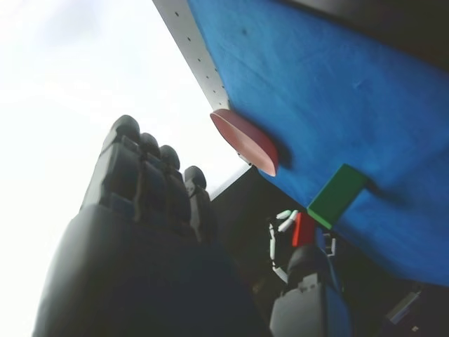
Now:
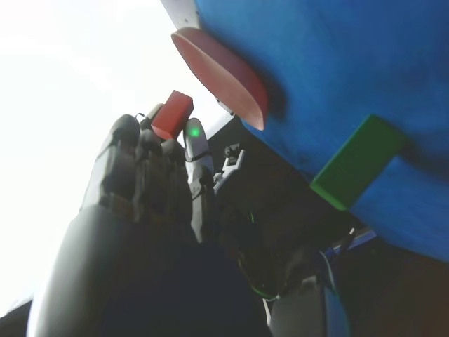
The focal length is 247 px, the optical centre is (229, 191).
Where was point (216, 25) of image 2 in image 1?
[241, 108]
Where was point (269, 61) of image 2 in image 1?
[277, 130]
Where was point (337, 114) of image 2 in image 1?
[325, 164]
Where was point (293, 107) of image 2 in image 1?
[296, 160]
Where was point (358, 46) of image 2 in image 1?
[325, 127]
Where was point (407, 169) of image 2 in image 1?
[377, 200]
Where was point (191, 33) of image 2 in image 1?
[224, 112]
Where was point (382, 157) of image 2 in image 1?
[352, 190]
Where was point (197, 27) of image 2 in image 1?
[228, 108]
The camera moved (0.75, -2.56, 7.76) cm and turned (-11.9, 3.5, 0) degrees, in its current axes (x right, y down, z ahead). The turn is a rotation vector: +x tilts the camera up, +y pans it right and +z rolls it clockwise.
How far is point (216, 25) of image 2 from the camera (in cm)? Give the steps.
Match in image 1: (241, 108)
Lens distortion: too large to triangulate
Estimated depth ≈ 19.0 cm
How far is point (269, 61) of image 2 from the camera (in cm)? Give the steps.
Match in image 1: (277, 130)
Lens distortion: too large to triangulate
Estimated depth ≈ 17.9 cm
